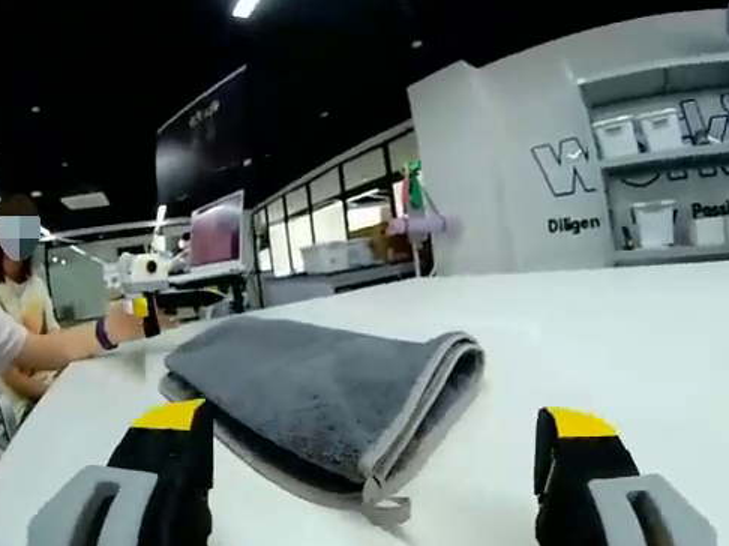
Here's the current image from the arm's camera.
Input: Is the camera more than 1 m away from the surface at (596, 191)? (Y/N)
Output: Y
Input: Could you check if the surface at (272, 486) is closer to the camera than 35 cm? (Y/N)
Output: Y
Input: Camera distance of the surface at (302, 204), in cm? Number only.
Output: 581.1
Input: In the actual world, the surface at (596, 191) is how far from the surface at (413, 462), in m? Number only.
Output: 2.655
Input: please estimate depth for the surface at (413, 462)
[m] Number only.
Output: 0.156
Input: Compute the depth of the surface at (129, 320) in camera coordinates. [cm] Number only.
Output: 44.2
